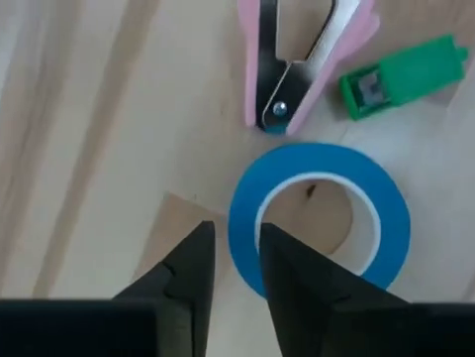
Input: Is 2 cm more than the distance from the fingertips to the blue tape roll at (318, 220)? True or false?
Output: false
